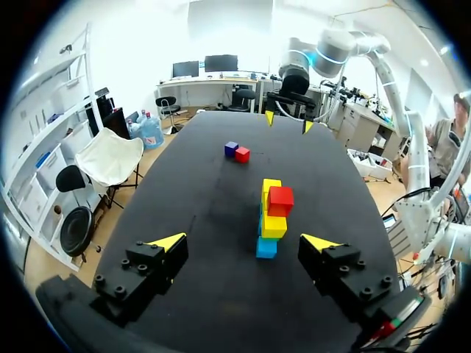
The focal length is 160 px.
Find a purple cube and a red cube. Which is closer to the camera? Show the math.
Purple cube: at (231, 146), depth ≈ 44.1 cm
Red cube: at (280, 195), depth ≈ 20.2 cm
Comparison: 20.2 < 44.1
Closer to the camera: red cube
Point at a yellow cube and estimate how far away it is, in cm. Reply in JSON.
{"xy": [274, 226], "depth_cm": 19.8}
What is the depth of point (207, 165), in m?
0.426
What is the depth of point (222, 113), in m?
0.729
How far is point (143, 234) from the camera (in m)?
0.258
